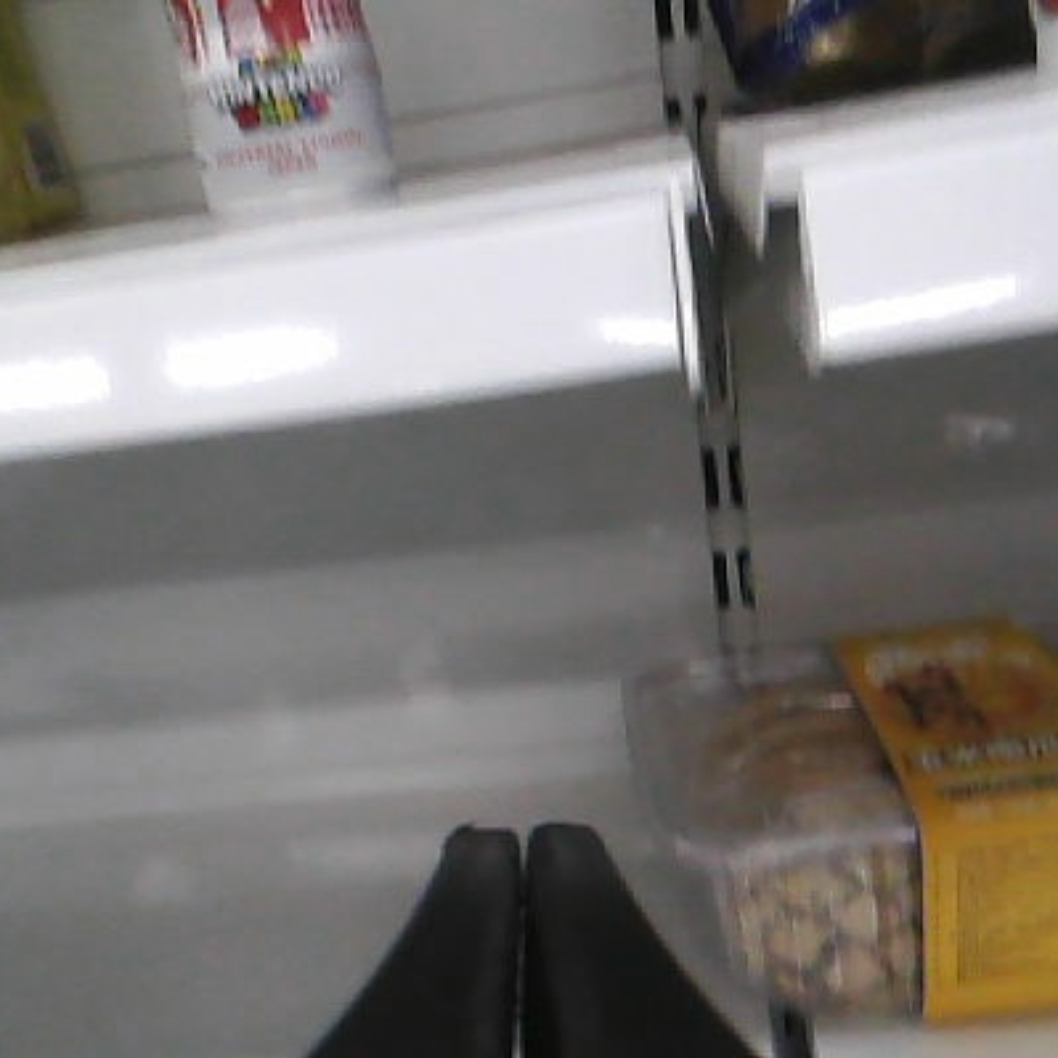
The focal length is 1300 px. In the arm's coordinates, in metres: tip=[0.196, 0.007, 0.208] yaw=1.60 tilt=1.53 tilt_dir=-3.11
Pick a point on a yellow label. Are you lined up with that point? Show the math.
Yellow label: pixel (1035, 807)
Going straight down, the gripper lands: below the image
Error right in the image ≈ 0.141 m
Error up in the image ≈ 0.246 m
Image right, in the arm's axes = (cos(yaw), sin(yaw)) = (cos(1.60), sin(1.60)) = (-0.029, 1.000)
Image up, in the arm's axes = (-sin(yaw), cos(yaw)) = (-1.000, -0.029)
Move = error right * image right + error up * image up = 0.141 * (-0.029, 1.000) + 0.246 * (-1.000, -0.029) = (-0.250, 0.134) m
Target = tip + move = (0.196, 0.007) + (-0.250, 0.134) = (-0.054, 0.141) m
Length of the move = sqrt((-0.250)^2 + 0.134^2) = 0.284 m
Lined up (within 0.02 m)? 0.284 >= 0.02, so no
